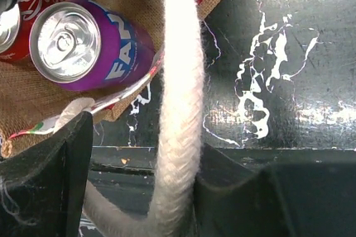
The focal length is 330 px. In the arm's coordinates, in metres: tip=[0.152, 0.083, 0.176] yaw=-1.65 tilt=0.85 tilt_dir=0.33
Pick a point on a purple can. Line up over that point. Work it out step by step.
Purple can: pixel (87, 49)
Where the gripper would land: (202, 79)
Gap right in the picture ≈ -0.049 m
Gap up in the picture ≈ 0.029 m
Picture right, in the arm's axes = (cos(yaw), sin(yaw)) = (cos(-1.65), sin(-1.65)) = (-0.079, -0.997)
Picture up, in the arm's axes = (-sin(yaw), cos(yaw)) = (0.997, -0.079)
Move = gap right * picture right + gap up * picture up = -0.049 * (-0.079, -0.997) + 0.029 * (0.997, -0.079) = (0.033, 0.047) m
Target = tip + move = (0.152, 0.083) + (0.033, 0.047) = (0.185, 0.130) m
Distance to move = sqrt(0.033^2 + 0.047^2) = 0.057 m
Lined up to begin with (within 0.02 m)? 0.057 >= 0.02, so no
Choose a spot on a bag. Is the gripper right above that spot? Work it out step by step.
Bag: pixel (26, 94)
Where the gripper would land: (202, 79)
Gap right in the picture ≈ -0.106 m
Gap up in the picture ≈ -0.005 m
Picture right, in the arm's axes = (cos(yaw), sin(yaw)) = (cos(-1.65), sin(-1.65)) = (-0.079, -0.997)
Picture up, in the arm's axes = (-sin(yaw), cos(yaw)) = (0.997, -0.079)
Move = gap right * picture right + gap up * picture up = -0.106 * (-0.079, -0.997) + (-0.005) * (0.997, -0.079) = (0.003, 0.106) m
Target = tip + move = (0.152, 0.083) + (0.003, 0.106) = (0.155, 0.189) m
Distance to move = sqrt(0.003^2 + 0.106^2) = 0.106 m
Lined up (within 0.02 m)? 0.106 >= 0.02, so no
